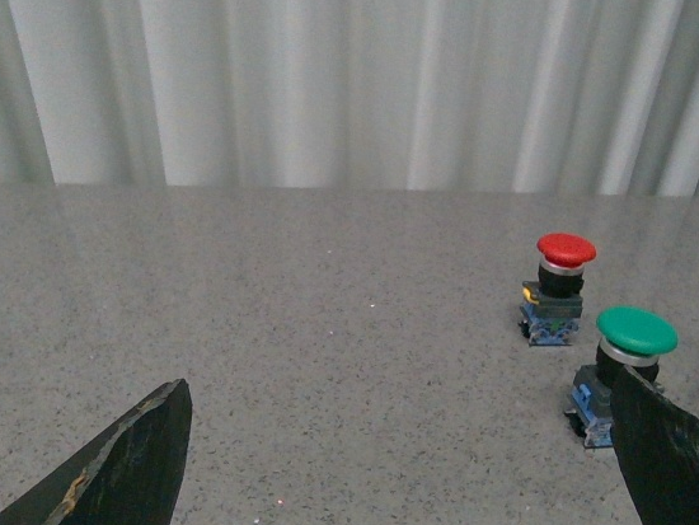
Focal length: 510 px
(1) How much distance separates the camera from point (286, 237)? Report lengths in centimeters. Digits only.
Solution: 54.0
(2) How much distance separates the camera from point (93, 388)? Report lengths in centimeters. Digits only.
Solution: 32.3
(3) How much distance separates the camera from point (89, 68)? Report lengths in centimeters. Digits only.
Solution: 63.1
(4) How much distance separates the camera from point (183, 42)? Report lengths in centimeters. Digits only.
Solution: 60.7
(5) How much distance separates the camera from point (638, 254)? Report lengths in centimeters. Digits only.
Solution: 51.5
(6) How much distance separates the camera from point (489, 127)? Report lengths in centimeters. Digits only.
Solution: 65.3
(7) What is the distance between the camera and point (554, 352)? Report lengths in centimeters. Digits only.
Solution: 36.5
